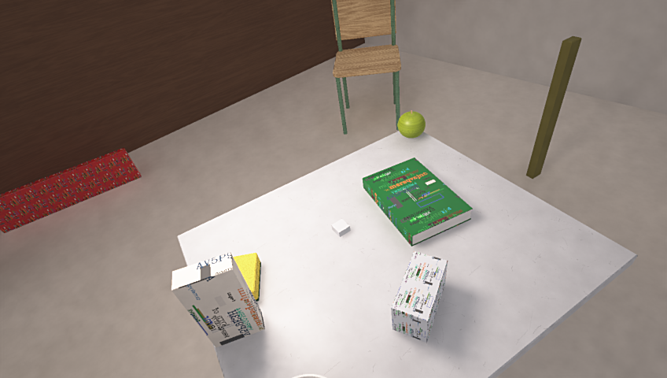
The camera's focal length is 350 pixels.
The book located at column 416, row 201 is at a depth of 79.6 cm.
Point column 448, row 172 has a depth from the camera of 90.3 cm.
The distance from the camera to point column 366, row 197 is 87.7 cm.
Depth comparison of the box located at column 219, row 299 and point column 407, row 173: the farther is point column 407, row 173.
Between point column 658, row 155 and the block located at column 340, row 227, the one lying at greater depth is point column 658, row 155.
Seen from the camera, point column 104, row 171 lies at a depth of 237.5 cm.
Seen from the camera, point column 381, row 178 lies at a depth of 87.3 cm.
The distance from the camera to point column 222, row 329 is 60.9 cm.
